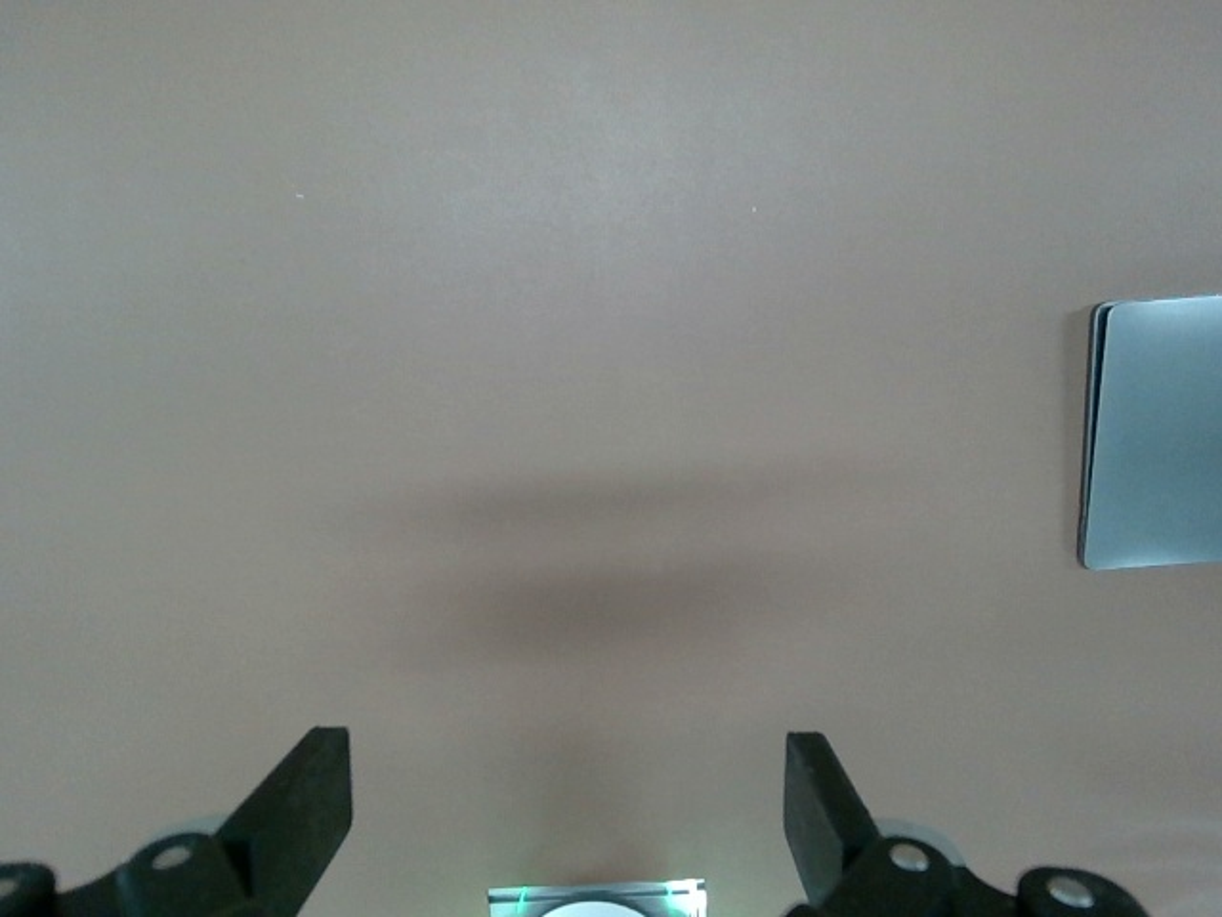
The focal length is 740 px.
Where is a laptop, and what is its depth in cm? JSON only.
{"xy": [1156, 430], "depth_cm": 56.6}
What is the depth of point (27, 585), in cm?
60.1
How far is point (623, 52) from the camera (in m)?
0.514
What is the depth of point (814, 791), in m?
0.126
